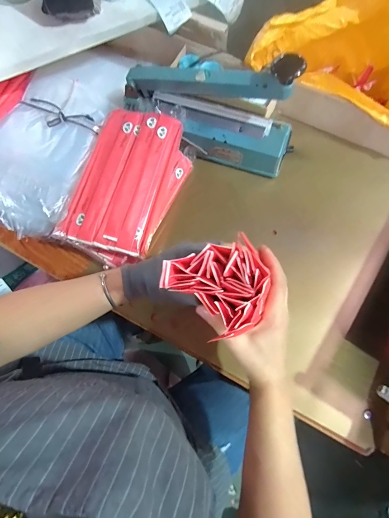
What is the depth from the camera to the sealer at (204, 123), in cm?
47.0
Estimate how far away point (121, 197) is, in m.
0.445
